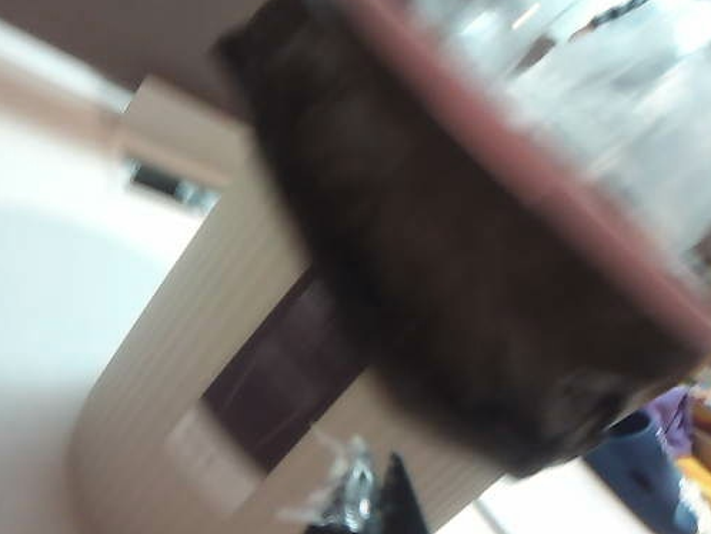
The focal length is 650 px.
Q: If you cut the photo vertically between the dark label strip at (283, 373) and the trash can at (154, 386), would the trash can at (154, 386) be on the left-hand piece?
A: Yes
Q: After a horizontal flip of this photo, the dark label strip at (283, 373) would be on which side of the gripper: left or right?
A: Right
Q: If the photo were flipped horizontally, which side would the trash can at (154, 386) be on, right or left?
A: Right
